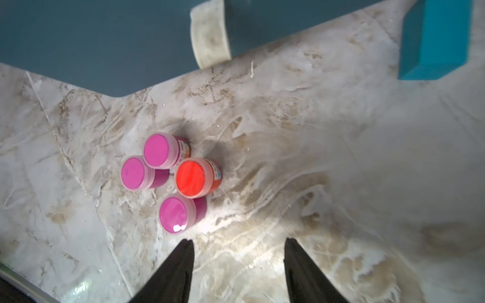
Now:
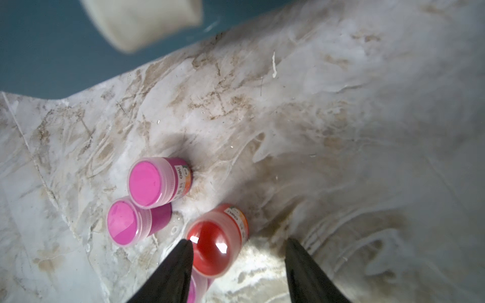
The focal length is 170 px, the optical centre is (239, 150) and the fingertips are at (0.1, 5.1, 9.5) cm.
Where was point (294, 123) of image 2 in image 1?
[263, 111]
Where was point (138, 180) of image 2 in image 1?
[151, 147]
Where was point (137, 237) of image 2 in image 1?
[142, 186]
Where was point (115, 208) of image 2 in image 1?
[129, 162]
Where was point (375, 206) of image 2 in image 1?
[310, 169]
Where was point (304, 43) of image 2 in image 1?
[273, 55]
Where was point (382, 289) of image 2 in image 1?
[310, 225]
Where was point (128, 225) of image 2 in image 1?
[138, 174]
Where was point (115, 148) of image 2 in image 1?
[126, 123]
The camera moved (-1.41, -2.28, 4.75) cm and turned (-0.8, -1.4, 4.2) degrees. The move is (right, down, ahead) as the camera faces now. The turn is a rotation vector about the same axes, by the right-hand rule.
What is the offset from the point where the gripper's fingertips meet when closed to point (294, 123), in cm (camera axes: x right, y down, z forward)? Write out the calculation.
Same point in image 1: (263, 111)
Lens distortion: small
With the camera's turn undone = (263, 111) rotated by (0.8, 1.4, -4.2) degrees = (264, 107)
Shift in x = 264 - 294 = -30 px
Pixels from centre = 264 - 239 = 25 px
Depth = (focal length * move right - pixels from centre * move ahead) / shift = (170 * (-1.41) - 25 * 4.75) / (-30) = (-239.7 - 118.75) / (-30) = -358.45 / (-30) = 11.9 cm
Right of the camera = (x - centre x) * depth / focal length = (294 - 239) * 11.9 / 170 = 3.9 cm
Down from the camera = (y - centre y) * depth / focal length = (123 - 150) * 11.9 / 170 = -1.9 cm
Offset = (right, down, depth) - fingertips = (3.9, -1.9, 11.9) - (0.1, 5.1, 9.5) = (3.8, -7.0, 2.4) cm
Between the fingers? no
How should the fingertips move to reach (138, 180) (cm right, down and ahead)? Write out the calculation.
Same point in image 1: (151, 147)
Lens distortion: small, but non-square pixels can throw off triangulation
Depth: about 11.9 cm
Right of the camera = (x - centre x) * depth / focal length = (138 - 239) * 11.9 / 170 = -7.1 cm
Down from the camera = (y - centre y) * depth / focal length = (180 - 150) * 11.9 / 170 = 2.1 cm
Offset = (right, down, depth) - fingertips = (-7.1, 2.1, 11.9) - (0.1, 5.1, 9.5) = (-7.2, -3.0, 2.4) cm
Between the fingers? no
